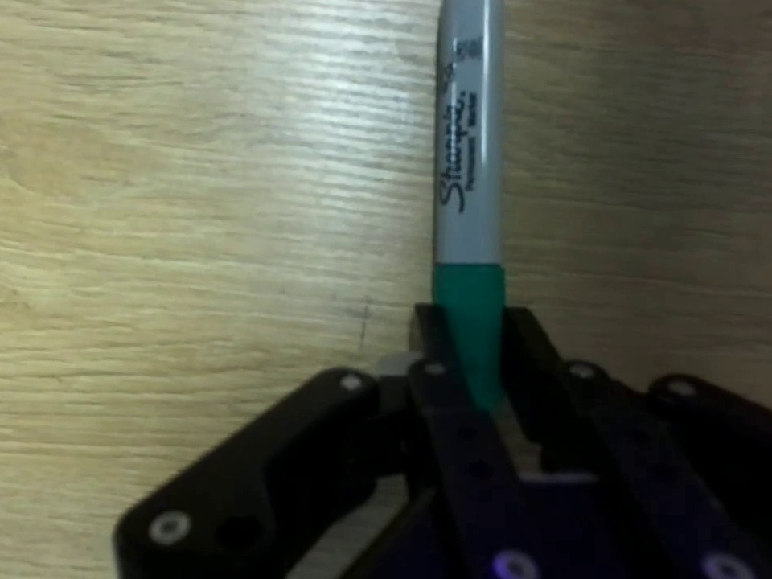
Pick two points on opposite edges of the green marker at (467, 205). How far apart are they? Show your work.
Physical span ≈ 1.8 cm
Opposite edges: (435, 205), (500, 205)
Apparent span = 500 − 435 = 65 px
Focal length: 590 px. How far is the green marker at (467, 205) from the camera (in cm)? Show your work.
Depth = focal length × physical span ÷ apparent span = 590 × 1.8 ÷ 65 = 16.3 cm
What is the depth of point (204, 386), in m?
0.18
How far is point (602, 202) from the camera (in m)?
0.18
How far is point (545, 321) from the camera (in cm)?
18.3
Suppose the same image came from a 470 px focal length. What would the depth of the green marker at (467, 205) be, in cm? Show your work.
Depth = focal length × physical span ÷ apparent span = 470 × 1.8 ÷ 65 = 13.0 cm
